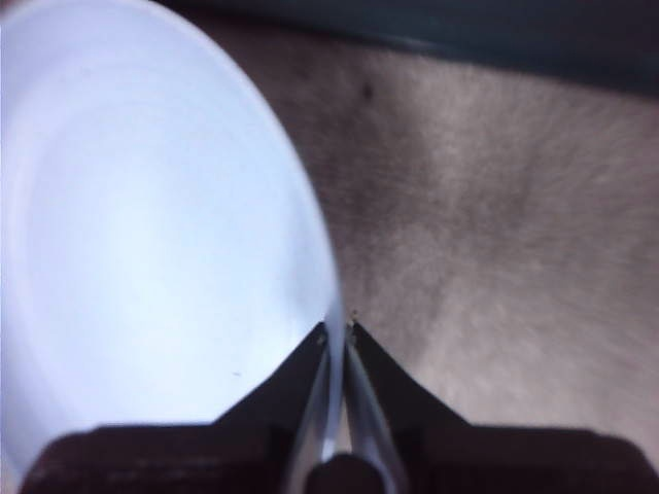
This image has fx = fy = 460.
> Roughly how far is the plate @ (135,237) from the point at (323,156) in the actual scene (millimetres)?
78
> What's the depth of the plate @ (135,237) in this frame (millimetres)?
176
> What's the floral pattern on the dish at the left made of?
There's no floral pattern on that dish; it's plain.
> Give me the depth of the point at (548,176). Report lengths in millimetres.
143
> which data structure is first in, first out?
a queue
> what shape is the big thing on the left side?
It's round, seen as an oval and partly cut off by the frame.
> What's the spatial distance between the point at (548,176) and the point at (219,337) (millimetres)?
122
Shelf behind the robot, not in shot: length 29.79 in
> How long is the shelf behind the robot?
29.79 in
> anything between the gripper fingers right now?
the rim of a pale plate-like dish
